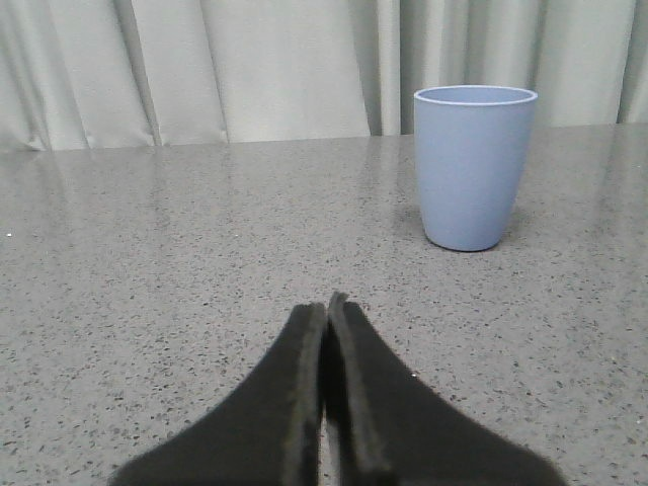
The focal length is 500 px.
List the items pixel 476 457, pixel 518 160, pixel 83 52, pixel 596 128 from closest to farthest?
pixel 476 457
pixel 518 160
pixel 83 52
pixel 596 128

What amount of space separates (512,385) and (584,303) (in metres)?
0.091

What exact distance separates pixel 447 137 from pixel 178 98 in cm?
41.9

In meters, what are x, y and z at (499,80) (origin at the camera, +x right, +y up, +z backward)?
(0.234, 0.187, -0.668)

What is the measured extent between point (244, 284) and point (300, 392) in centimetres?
24.7

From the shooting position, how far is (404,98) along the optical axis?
0.687 m

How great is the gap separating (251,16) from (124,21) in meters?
0.149

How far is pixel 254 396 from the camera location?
7.6 cm

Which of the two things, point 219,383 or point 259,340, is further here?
point 259,340

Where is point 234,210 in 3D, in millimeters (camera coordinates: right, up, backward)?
(-81, 9, -443)

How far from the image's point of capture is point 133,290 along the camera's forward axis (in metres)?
0.318

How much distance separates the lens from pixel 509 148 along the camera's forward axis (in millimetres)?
311

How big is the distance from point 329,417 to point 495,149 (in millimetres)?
246

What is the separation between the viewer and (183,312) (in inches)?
11.50

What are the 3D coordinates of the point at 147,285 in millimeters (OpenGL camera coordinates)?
(-115, -42, -324)

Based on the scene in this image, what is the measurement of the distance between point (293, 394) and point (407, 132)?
0.650 metres

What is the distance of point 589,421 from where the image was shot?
0.675 feet

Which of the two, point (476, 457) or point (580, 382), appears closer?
point (476, 457)

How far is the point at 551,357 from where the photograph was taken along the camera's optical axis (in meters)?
0.244

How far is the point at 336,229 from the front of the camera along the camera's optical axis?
0.396 metres

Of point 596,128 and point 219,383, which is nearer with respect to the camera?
point 219,383

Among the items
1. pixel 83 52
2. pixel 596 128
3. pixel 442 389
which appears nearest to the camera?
pixel 442 389

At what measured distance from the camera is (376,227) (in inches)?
15.65
